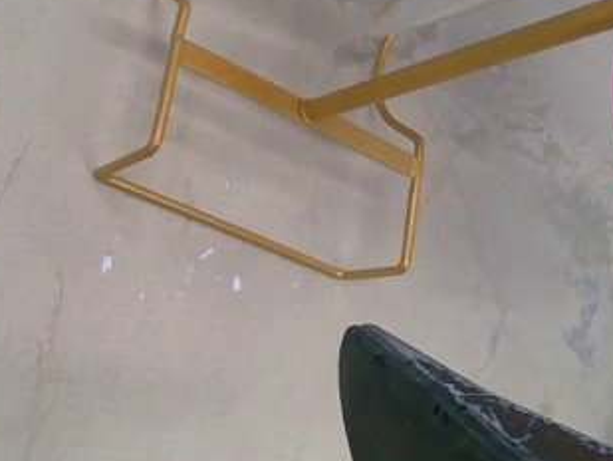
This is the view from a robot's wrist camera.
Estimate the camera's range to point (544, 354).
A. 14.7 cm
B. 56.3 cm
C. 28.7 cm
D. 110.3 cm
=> B
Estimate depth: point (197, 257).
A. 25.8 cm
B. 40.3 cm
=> B
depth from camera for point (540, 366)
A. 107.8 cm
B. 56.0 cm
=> B
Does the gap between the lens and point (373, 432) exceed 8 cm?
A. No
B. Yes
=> B
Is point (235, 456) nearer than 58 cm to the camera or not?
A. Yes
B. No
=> A
